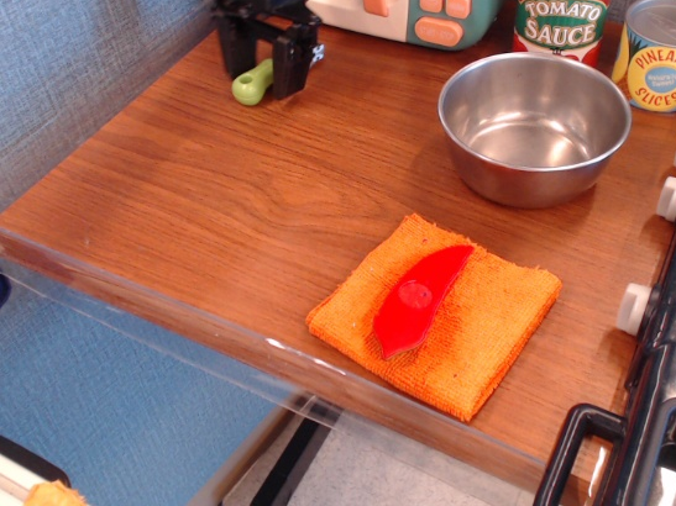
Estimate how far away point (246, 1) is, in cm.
52.3
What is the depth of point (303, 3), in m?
0.530
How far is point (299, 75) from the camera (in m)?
0.552
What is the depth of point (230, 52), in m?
0.558
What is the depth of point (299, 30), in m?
0.518
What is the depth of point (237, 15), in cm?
54.8
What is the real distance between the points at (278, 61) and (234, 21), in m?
0.053
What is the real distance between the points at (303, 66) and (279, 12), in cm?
4.7
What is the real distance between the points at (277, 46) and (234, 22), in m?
0.048
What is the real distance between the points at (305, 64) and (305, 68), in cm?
0.3
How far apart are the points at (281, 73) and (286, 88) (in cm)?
1.2
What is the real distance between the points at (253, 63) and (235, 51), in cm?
2.4
